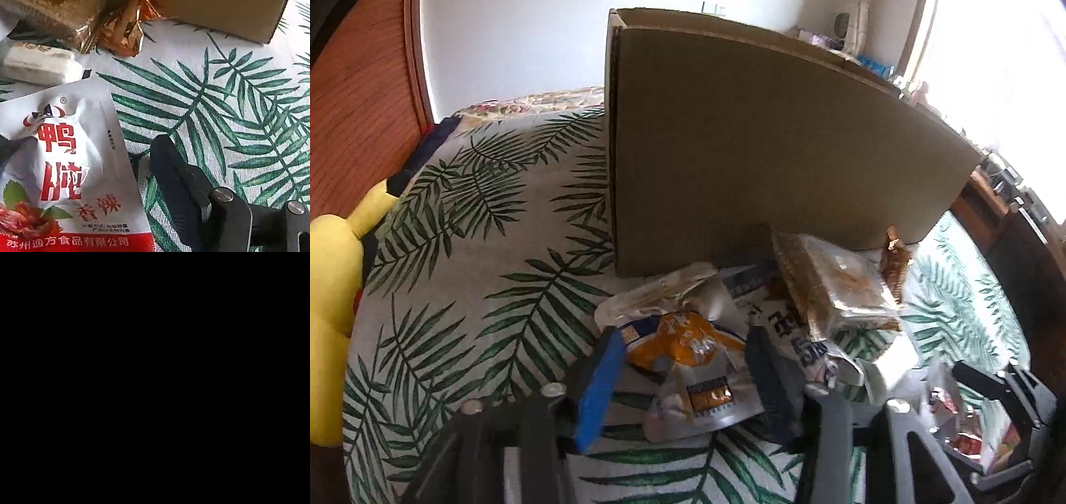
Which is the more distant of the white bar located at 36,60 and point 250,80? point 250,80
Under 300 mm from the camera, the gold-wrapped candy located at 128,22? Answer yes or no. yes
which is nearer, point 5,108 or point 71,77 point 5,108
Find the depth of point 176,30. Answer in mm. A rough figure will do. 200 mm
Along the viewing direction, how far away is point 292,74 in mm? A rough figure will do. 198 mm
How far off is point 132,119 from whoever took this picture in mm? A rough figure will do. 141 mm
